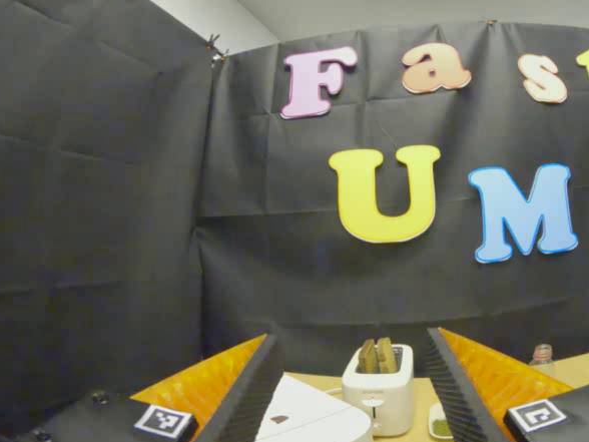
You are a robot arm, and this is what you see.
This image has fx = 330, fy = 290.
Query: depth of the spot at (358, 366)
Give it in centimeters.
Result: 52.6
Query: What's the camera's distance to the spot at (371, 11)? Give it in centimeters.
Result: 219.8
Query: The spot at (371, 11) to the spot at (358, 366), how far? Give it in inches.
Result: 116.8
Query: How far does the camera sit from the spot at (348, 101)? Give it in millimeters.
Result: 1054
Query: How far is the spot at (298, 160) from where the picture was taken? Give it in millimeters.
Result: 1074
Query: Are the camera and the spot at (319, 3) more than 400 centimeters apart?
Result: No
